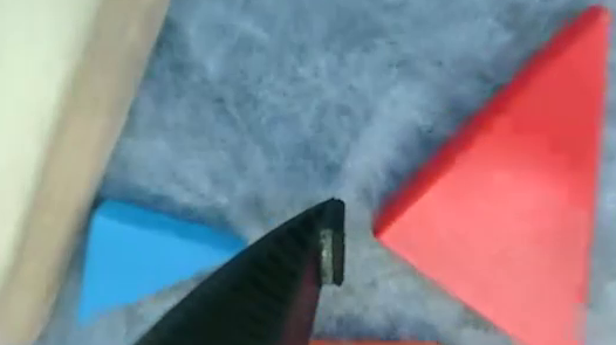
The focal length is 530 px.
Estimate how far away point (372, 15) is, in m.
0.107
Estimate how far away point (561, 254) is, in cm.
11.8
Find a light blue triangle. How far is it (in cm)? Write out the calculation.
Pixel: (142, 250)
Edge pixels: (128, 203), (164, 288)
Apparent span = sqrt((164 - 128)^2 + (288 - 203)^2) = 92 px
Real span: about 2.2 cm
Depth = focal length * real span / apparent span = 530 * 2.2 / 92 = 12.7 cm
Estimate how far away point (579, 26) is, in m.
0.103
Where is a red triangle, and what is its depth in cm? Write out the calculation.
Pixel: (493, 220)
Edge pixels: (413, 177), (594, 194)
Apparent span = sqrt((594 - 413)^2 + (194 - 177)^2) = 182 px
Real span: about 3.8 cm
Depth = focal length * real span / apparent span = 530 * 3.8 / 182 = 11.1 cm
